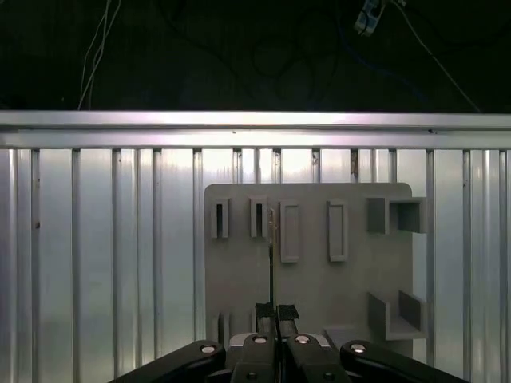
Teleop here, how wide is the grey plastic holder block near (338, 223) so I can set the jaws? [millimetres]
19 millimeters.
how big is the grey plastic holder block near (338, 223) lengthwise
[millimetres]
59 millimeters.
